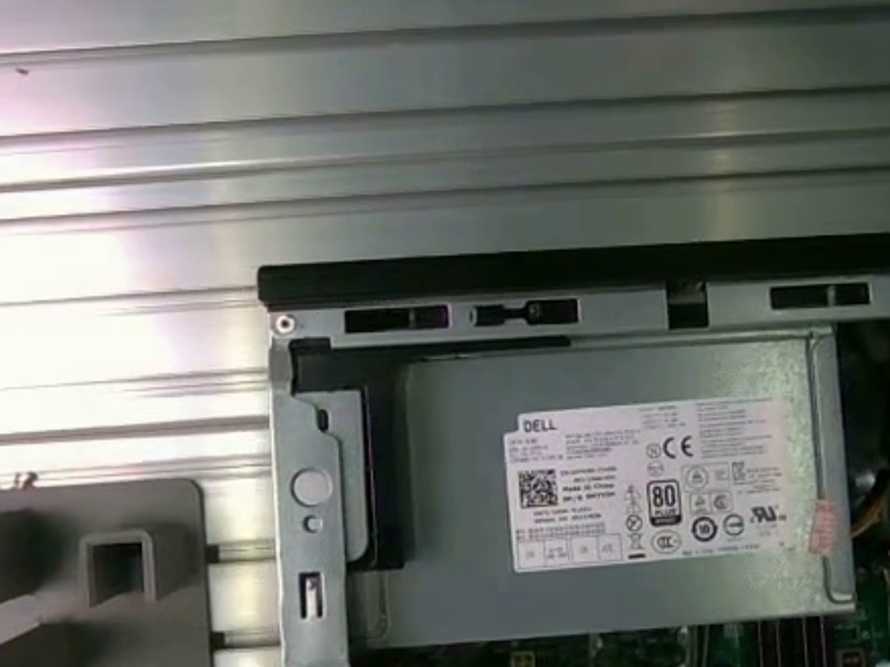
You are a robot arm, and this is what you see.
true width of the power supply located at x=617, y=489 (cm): 7.8
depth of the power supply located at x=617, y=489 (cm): 21.7
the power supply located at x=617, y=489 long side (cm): 12.1
